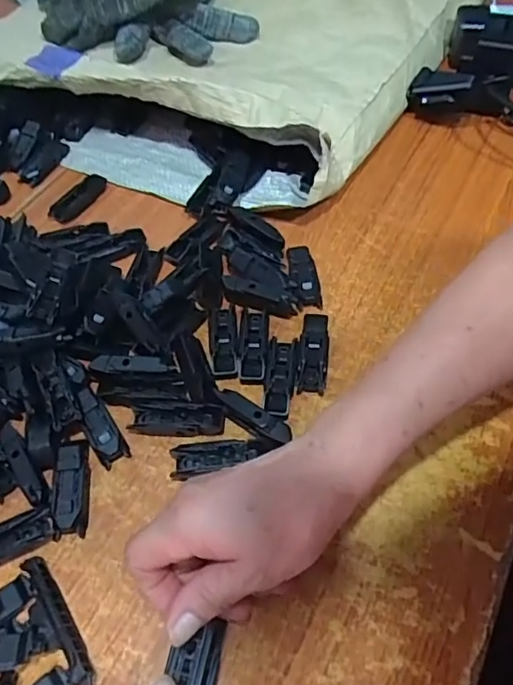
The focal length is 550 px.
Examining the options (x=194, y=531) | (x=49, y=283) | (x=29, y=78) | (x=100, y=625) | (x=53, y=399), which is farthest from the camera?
(x=29, y=78)

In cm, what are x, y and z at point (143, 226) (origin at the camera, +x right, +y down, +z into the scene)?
(-10.9, -11.2, 52.8)

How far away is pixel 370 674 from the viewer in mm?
305

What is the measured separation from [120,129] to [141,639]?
49.9cm

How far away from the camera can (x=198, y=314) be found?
1.450 ft

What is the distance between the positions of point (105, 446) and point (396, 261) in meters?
0.28

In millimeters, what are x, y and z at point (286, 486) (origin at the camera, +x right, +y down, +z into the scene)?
(15, 72, 277)

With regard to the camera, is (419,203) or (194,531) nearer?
(194,531)

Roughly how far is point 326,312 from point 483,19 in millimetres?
406

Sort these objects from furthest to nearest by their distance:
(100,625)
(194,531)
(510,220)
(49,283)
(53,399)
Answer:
(510,220)
(49,283)
(53,399)
(100,625)
(194,531)

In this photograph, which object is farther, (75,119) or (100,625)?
(75,119)

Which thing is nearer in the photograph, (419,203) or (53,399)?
(53,399)

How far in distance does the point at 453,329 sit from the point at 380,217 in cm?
23.7

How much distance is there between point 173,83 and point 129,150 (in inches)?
3.95

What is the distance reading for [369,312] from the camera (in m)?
0.45

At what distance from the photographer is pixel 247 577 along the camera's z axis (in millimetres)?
272

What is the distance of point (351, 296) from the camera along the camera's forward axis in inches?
18.04

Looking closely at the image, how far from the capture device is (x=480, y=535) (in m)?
0.34

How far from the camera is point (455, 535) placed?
0.35 metres

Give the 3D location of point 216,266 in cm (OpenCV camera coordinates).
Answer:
(-3.4, -6.5, 47.0)

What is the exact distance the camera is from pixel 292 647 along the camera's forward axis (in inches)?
12.36

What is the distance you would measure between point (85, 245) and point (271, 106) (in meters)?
0.21

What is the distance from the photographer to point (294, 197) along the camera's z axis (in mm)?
524
